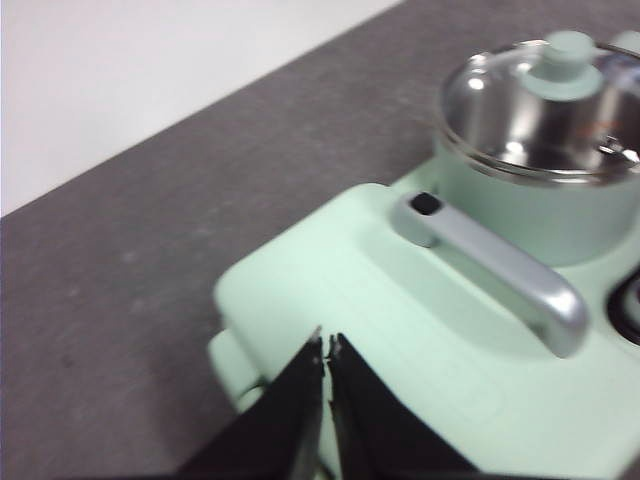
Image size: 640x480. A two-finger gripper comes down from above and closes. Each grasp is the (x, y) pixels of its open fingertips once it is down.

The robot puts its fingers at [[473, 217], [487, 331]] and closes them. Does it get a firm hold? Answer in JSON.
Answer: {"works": false, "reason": "blocked"}

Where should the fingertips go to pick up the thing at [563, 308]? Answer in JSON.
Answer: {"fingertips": [[470, 317], [542, 259]]}

